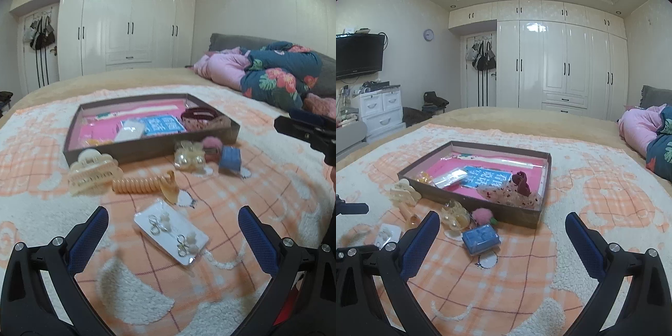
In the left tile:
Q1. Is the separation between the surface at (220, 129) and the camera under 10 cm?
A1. no

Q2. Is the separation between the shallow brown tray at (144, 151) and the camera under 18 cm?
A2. no

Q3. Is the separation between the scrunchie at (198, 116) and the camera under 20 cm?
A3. no

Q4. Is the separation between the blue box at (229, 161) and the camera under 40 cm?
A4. yes

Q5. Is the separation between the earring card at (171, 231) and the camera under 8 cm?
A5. no

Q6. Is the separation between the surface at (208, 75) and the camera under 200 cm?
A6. yes

